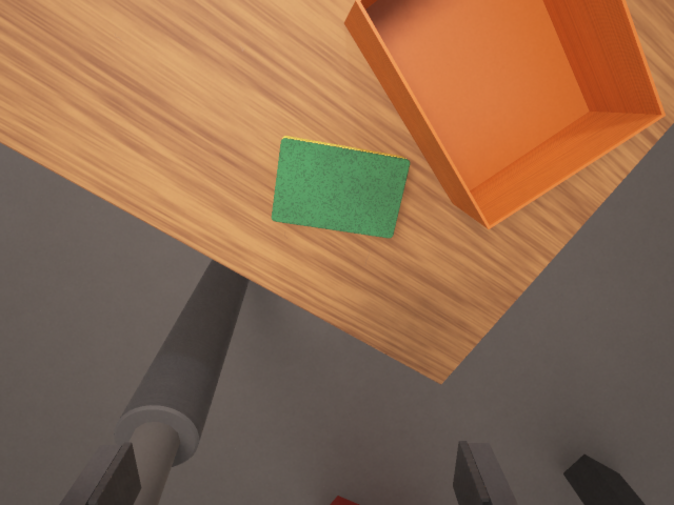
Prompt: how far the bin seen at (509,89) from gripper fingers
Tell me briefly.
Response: Measured from the fingertips, the bin seen at (509,89) is 0.351 m away.

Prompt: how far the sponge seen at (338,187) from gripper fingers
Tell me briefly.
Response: Measured from the fingertips, the sponge seen at (338,187) is 0.261 m away.

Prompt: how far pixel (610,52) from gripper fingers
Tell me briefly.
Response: Measured from the fingertips, pixel (610,52) is 0.350 m away.

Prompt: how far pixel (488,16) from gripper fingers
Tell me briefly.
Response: Measured from the fingertips, pixel (488,16) is 0.360 m away.

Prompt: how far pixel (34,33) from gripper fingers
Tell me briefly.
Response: Measured from the fingertips, pixel (34,33) is 0.380 m away.

